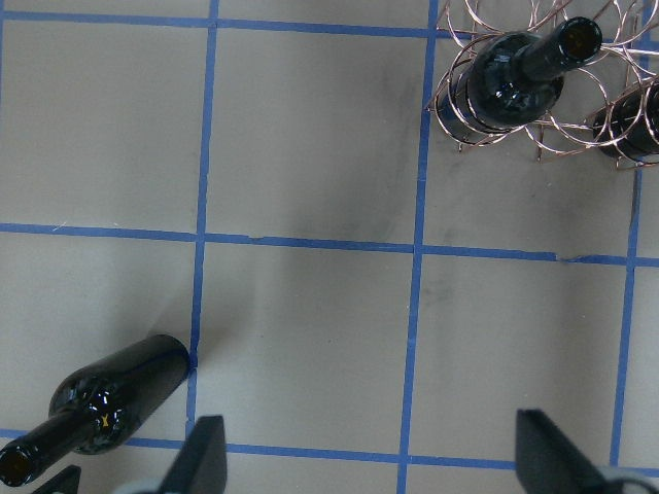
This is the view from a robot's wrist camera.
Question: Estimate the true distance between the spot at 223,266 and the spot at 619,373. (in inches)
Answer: 18.2

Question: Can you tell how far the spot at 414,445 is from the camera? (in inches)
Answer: 21.2

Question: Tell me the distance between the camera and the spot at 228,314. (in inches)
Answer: 21.2

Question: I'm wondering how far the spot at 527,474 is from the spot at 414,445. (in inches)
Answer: 17.2

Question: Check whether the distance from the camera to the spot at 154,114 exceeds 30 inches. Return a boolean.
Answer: false

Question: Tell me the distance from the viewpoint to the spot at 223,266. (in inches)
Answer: 21.1

